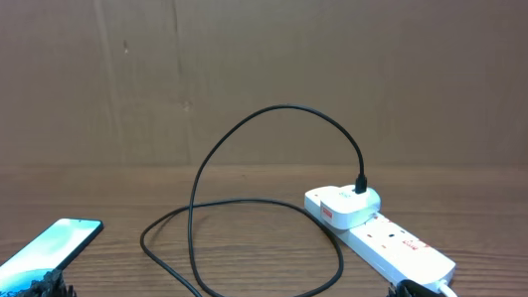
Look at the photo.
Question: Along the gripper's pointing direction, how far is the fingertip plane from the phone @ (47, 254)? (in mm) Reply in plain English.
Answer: 251mm in the pointing direction.

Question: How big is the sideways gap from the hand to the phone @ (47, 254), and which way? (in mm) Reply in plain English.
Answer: Looks like 241mm left.

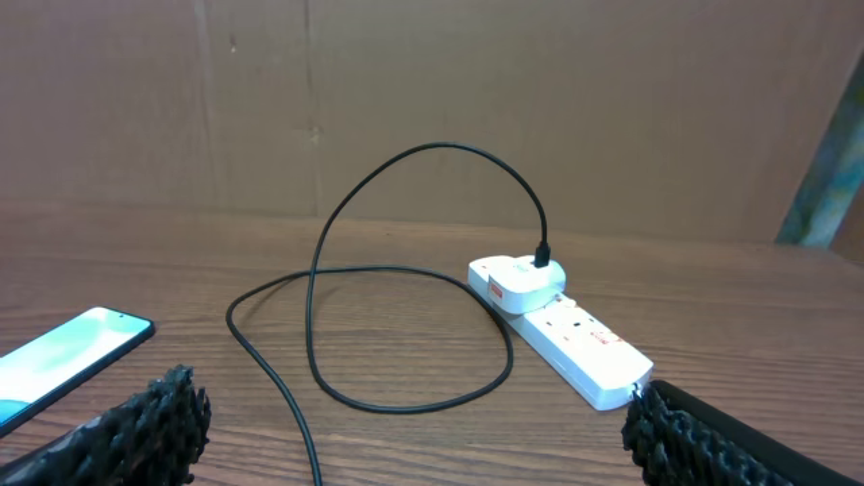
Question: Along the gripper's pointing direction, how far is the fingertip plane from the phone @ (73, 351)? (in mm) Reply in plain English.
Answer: 208mm in the pointing direction.

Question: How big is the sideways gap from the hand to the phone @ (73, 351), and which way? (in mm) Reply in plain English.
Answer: Looks like 288mm left.

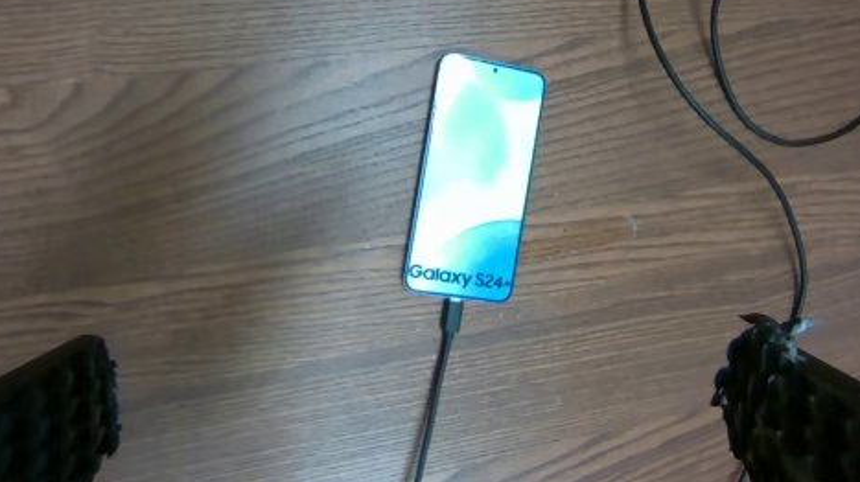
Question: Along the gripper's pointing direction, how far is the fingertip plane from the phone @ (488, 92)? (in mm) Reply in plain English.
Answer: 306mm in the pointing direction.

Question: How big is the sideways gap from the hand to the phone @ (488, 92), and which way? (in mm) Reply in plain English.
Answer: Looks like 57mm right.

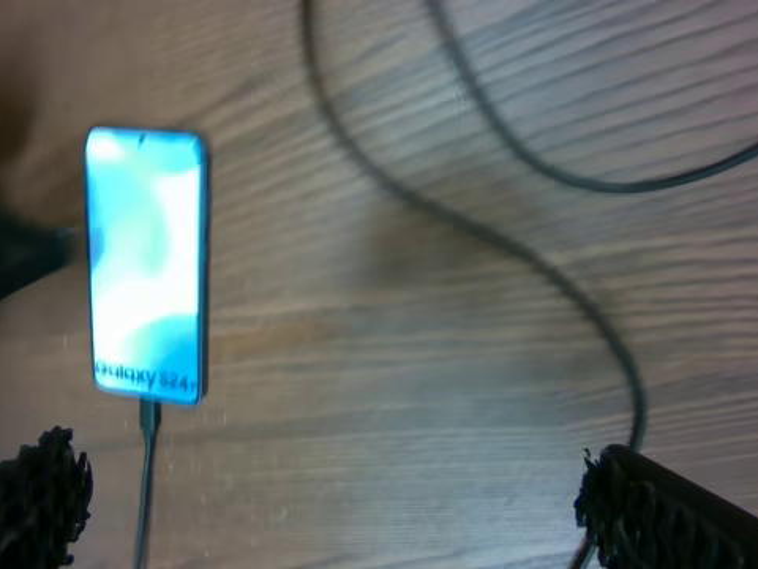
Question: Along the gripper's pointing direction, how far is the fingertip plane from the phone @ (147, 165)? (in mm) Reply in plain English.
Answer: 210mm in the pointing direction.

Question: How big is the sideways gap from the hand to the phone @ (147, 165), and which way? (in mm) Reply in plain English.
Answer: Looks like 111mm left.

